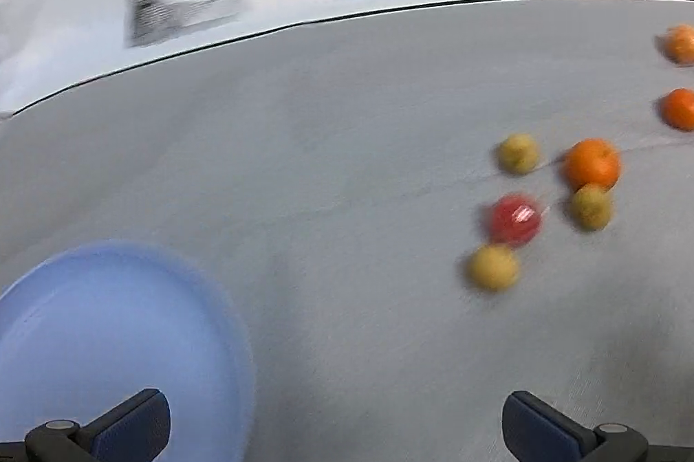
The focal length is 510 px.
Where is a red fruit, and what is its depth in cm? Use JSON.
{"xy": [516, 214], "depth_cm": 28.5}
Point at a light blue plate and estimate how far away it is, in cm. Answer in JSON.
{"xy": [111, 320], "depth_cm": 28.3}
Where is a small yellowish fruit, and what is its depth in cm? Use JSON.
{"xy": [593, 207], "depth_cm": 28.9}
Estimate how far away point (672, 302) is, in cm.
26.5
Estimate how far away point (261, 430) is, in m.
0.26
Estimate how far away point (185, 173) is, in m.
0.34
